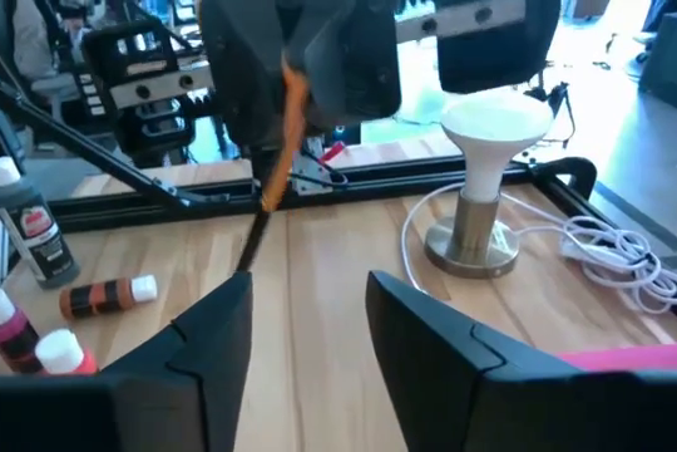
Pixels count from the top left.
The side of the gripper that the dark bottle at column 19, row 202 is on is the left.
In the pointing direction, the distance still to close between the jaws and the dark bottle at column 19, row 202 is 32 cm.
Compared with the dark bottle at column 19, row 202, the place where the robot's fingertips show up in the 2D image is lower.
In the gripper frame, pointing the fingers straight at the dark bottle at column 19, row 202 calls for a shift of 29 cm left and 8 cm down.
